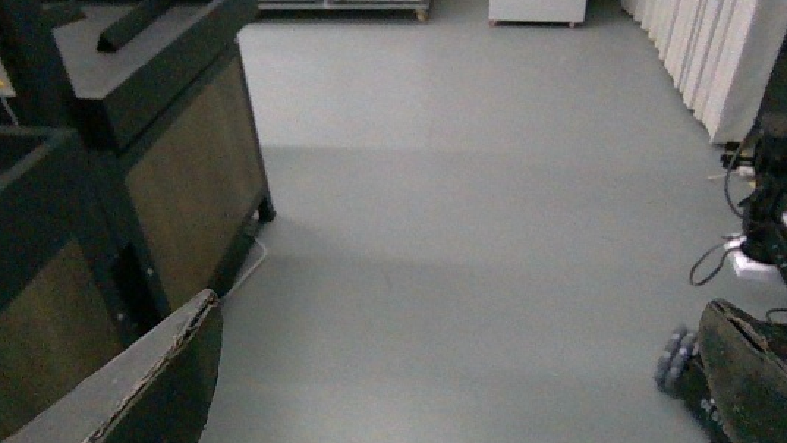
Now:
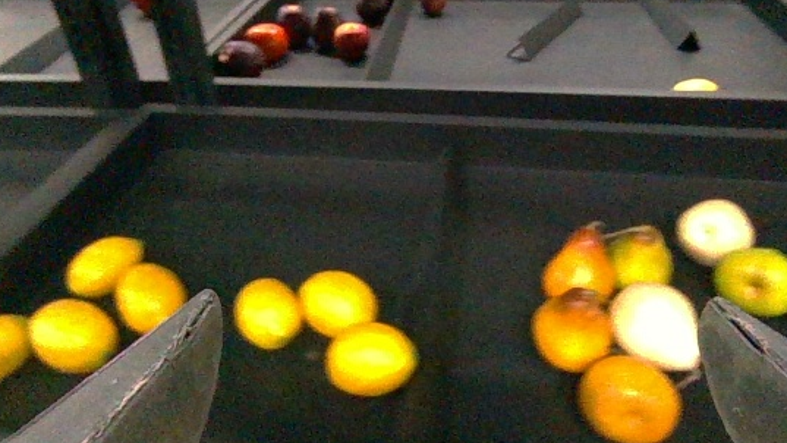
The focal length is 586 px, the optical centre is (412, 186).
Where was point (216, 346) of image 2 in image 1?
on the gripper
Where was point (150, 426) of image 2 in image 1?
on the gripper
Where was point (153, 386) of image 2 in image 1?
on the gripper
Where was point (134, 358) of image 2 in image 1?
on the gripper
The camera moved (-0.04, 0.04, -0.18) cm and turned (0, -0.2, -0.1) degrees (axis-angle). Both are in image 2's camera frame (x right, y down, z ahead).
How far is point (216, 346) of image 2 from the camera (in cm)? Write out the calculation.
Same point in image 1: it moves with the camera, so can't triangulate
Estimated depth ≈ 9.6 cm
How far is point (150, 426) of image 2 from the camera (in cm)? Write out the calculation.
Same point in image 1: it moves with the camera, so can't triangulate
Estimated depth ≈ 7.6 cm
